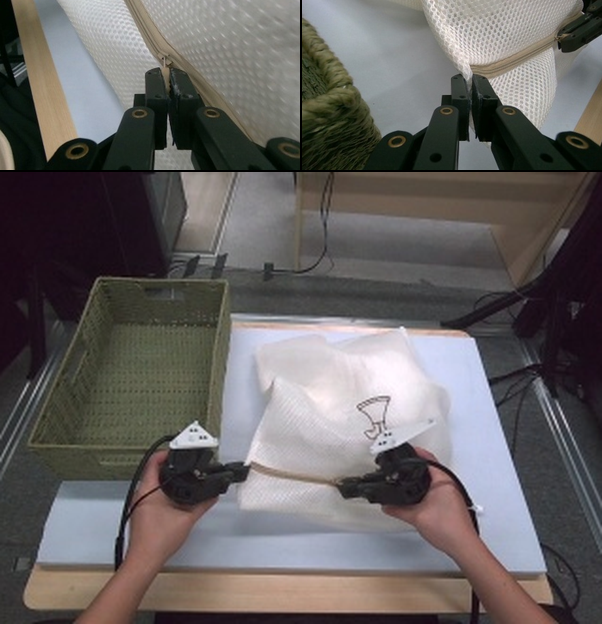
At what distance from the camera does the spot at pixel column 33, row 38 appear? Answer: about 308 mm
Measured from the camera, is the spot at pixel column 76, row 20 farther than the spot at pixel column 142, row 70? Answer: yes
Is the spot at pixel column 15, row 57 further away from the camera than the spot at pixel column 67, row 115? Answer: yes
